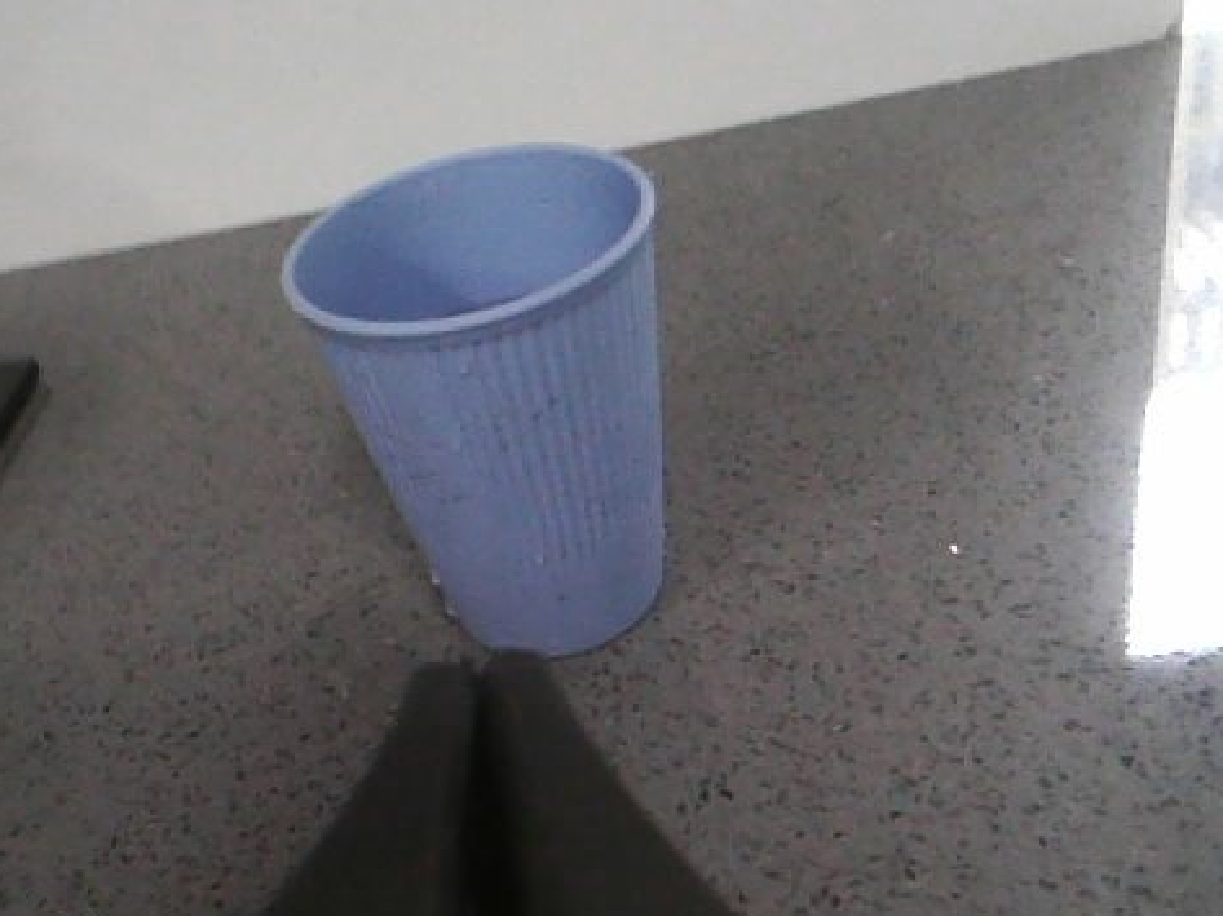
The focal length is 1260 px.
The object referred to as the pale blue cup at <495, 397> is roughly 11.8 cm long.
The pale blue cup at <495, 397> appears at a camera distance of 25.1 cm.
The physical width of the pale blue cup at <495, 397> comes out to 6.9 cm.
